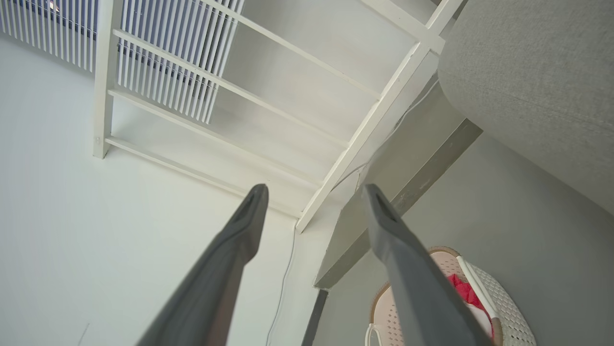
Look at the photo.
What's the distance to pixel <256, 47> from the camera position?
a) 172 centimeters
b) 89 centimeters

b

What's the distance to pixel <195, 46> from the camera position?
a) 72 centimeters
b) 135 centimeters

a

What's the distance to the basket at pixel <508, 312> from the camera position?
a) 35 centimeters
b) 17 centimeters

a

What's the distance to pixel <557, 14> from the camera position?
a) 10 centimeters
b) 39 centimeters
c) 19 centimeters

c

